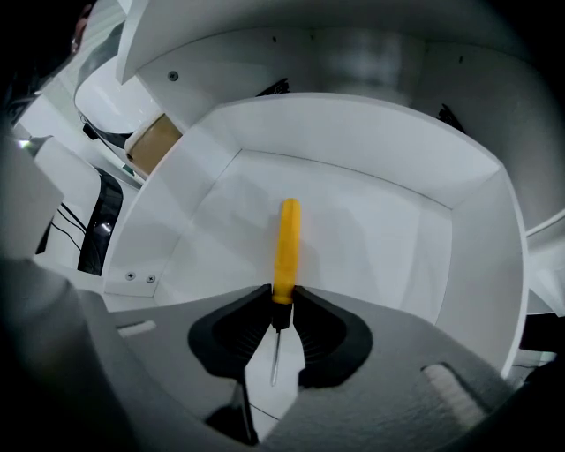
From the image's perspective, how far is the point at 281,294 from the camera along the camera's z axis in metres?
0.099

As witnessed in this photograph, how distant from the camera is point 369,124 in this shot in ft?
0.261

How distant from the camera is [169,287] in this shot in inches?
5.77

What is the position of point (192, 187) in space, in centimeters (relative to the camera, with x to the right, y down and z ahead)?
(-12.3, -4.8, 15.8)

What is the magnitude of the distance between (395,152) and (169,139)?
1.118 ft

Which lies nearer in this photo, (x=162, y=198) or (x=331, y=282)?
(x=331, y=282)

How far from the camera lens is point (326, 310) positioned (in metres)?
0.065

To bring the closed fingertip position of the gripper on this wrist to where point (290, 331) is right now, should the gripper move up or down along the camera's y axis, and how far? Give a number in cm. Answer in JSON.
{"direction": "down", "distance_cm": 5.4}

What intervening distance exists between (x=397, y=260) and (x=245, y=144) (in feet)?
0.749

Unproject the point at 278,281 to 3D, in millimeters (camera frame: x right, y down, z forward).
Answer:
(-3, 47, 101)

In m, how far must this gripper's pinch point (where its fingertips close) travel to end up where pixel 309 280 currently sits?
0.031

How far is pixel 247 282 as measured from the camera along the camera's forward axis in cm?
12.3

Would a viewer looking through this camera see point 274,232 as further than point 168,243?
No

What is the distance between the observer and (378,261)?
0.319ft

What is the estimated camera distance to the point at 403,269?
0.288ft

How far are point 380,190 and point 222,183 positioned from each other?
198 mm

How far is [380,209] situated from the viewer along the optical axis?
110 millimetres

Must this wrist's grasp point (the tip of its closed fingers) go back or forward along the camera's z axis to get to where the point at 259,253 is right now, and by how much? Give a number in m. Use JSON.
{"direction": "forward", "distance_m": 0.022}

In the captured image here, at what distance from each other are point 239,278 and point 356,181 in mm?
156

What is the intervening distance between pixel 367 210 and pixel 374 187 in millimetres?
28

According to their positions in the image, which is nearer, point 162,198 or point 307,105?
point 307,105

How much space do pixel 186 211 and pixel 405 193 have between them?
26.7cm

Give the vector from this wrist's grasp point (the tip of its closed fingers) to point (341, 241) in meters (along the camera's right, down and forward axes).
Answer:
(0.059, -0.036, 0.005)

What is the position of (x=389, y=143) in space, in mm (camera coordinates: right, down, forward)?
(88, -65, 82)

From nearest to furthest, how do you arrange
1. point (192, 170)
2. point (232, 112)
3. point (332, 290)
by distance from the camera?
point (332, 290), point (232, 112), point (192, 170)

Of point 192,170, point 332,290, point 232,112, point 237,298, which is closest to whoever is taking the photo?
point 237,298

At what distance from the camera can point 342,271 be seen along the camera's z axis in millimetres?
104
